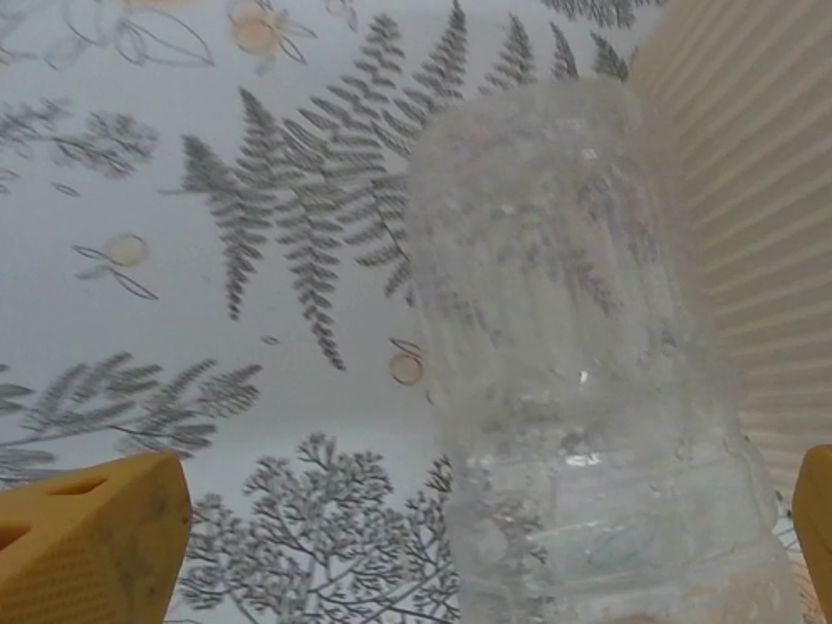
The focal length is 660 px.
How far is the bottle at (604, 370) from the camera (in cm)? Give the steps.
Physical size ≈ 7.1 cm
Edge pixels: (431, 396), (723, 353)
Apparent size = √((723 - 431)² + (396 - 353)²) = 295 px
Depth = focal length · physical size / apparent size = 660 · 7.1 / 295 = 15.9 cm
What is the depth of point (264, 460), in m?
0.151
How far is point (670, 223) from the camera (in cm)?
15.9
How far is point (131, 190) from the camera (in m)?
0.163
